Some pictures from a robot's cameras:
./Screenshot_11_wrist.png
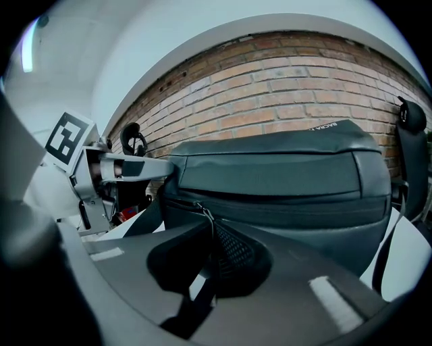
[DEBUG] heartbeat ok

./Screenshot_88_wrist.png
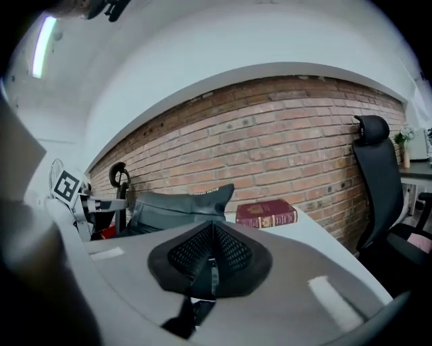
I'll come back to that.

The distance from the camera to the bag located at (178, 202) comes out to 20.3 cm.
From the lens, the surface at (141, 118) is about 56.0 cm away.
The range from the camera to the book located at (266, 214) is 32.7 cm.
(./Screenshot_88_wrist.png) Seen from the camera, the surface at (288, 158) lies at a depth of 42.3 cm.
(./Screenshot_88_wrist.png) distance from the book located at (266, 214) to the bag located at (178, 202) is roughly 30.2 cm
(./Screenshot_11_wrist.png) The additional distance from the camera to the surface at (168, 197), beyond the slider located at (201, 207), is 2.3 cm.
